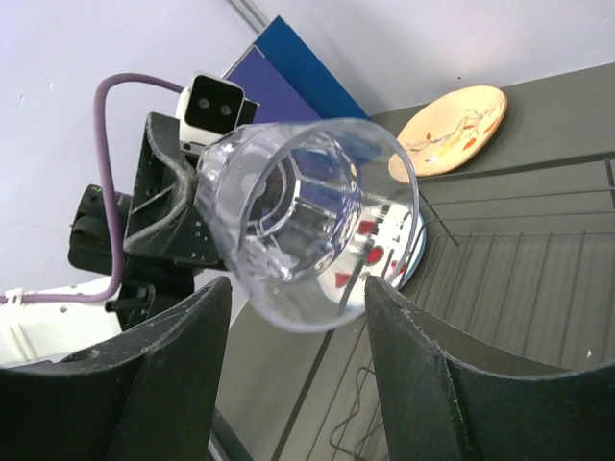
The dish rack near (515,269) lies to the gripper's right.
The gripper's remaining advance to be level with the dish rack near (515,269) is 16.1 cm.
